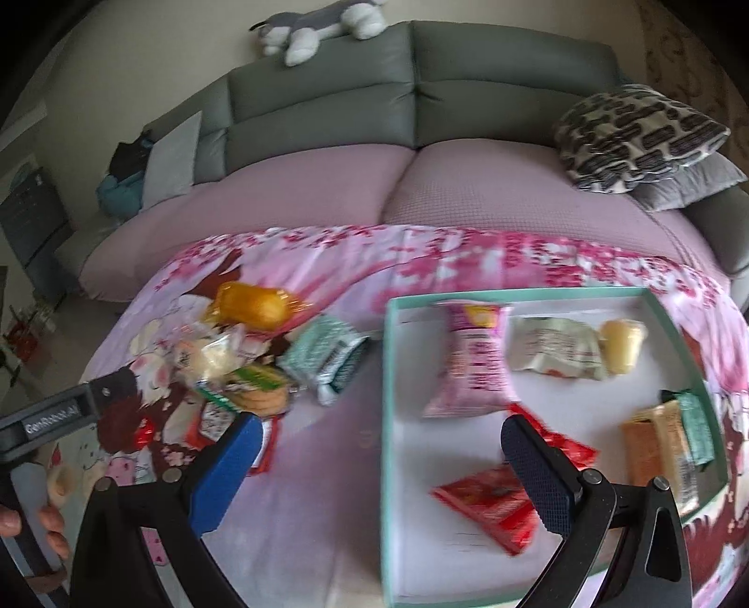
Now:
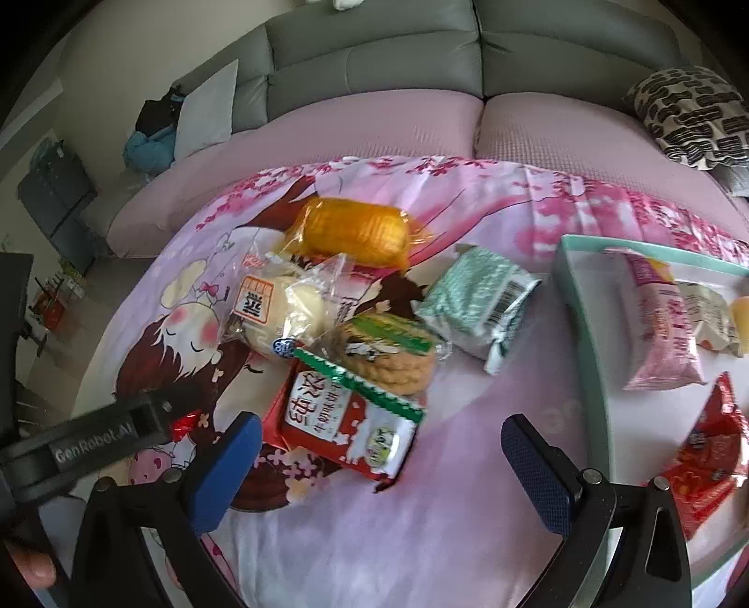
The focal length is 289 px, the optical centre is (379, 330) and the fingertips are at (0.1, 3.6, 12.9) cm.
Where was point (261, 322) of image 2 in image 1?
[189, 370]
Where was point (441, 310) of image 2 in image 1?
[293, 362]
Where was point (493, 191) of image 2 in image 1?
[368, 259]
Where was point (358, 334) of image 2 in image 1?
[236, 378]
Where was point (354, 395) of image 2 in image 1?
[236, 416]
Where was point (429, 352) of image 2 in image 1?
[277, 390]
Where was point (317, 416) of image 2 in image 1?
[216, 429]
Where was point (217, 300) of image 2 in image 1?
[167, 352]
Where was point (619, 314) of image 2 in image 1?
[438, 356]
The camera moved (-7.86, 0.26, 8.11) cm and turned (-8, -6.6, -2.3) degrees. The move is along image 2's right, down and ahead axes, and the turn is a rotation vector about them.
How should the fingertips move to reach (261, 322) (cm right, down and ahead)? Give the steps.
Same point in image 1: (189, 370)
Lens distortion: too large to triangulate
Depth ~ 16.2 cm
Right of the camera ~ -7.0 cm
Down from the camera ~ -0.5 cm
Offset = (right, down, depth) - fingertips = (-7.0, -0.5, 16.2) - (0.1, 3.6, 12.9) = (-7.1, -4.1, 3.3) cm
If I closed now, would that point be between the fingertips? no
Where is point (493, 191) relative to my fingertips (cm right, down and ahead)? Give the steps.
Same point in image 1: (368, 259)
Lens distortion: too large to triangulate
Depth ~ 23.6 cm
Right of the camera ~ 10.8 cm
Down from the camera ~ -13.2 cm
Offset = (right, down, depth) - fingertips = (10.8, -13.2, 23.6) - (0.1, 3.6, 12.9) = (10.7, -16.8, 10.7) cm
If I closed now, would that point be between the fingertips? no
